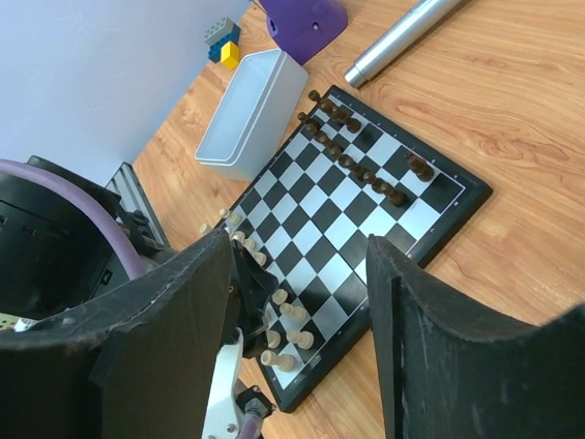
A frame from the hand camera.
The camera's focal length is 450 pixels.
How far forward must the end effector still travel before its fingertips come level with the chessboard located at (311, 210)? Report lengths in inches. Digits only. 8.9
